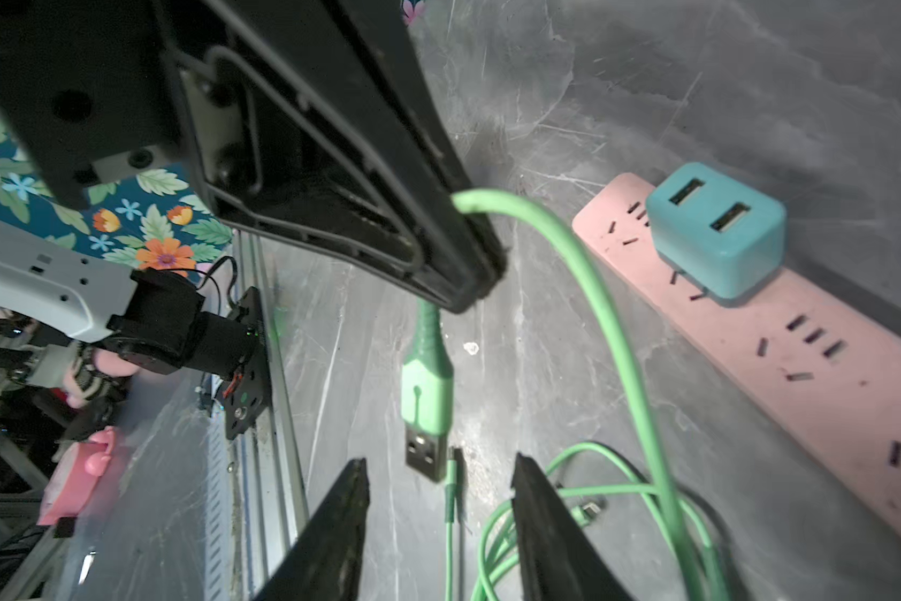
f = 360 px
Prompt: Distance of the pink power strip at (815, 360) from the gripper fingertips (cm)? Round it. Spell it out.
Response: Fifteen centimetres.

Prompt: How far to the left or right of where the gripper is pointing is the teal adapter at (716, 232) (cm)? Round it. Spell it out.
Response: Right: ten centimetres.

Prompt: What's the range from the camera to the teal adapter at (716, 232) (cm)? Round it. Spell it out.
Response: Thirteen centimetres.

